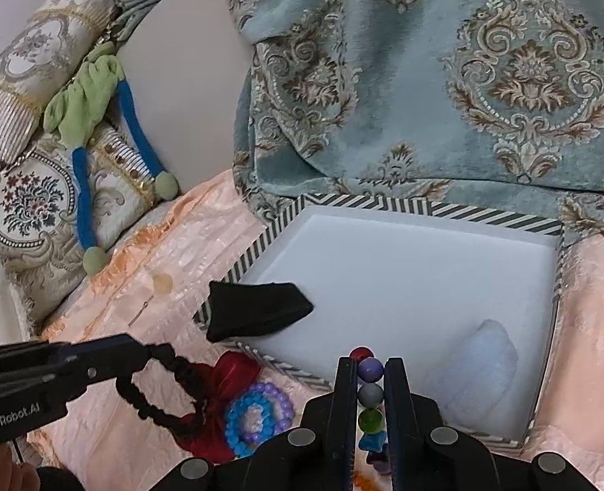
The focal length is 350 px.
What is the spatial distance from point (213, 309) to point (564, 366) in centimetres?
30.1

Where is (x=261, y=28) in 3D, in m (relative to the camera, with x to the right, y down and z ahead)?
(-0.073, -0.319, 0.439)

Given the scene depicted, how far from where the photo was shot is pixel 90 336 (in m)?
0.477

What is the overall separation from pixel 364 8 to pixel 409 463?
0.461 m

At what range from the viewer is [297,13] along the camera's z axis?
0.422m

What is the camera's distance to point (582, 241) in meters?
0.269

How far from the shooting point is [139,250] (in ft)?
1.969

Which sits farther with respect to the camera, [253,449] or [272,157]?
[272,157]

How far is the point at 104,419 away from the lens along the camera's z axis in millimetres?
315

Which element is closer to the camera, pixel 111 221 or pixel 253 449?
pixel 253 449

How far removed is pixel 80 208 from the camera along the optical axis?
0.701 meters

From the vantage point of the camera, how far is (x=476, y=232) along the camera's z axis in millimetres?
341

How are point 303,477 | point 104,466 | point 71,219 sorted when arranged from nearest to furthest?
point 303,477
point 104,466
point 71,219

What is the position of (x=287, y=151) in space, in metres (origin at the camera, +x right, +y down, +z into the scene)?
(-0.026, -0.150, 0.541)

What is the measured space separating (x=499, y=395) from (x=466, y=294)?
126mm

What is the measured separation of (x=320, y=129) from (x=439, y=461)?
50.7 centimetres

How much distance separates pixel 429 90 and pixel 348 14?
0.493 feet

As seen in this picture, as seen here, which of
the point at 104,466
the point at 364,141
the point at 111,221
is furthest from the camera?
the point at 111,221

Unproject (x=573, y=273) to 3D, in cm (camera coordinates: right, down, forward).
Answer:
(24.9, 2.0, 24.8)

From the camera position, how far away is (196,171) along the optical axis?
0.822 meters

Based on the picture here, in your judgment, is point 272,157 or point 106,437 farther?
point 272,157

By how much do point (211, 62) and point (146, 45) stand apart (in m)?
0.266

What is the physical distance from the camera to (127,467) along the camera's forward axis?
265mm
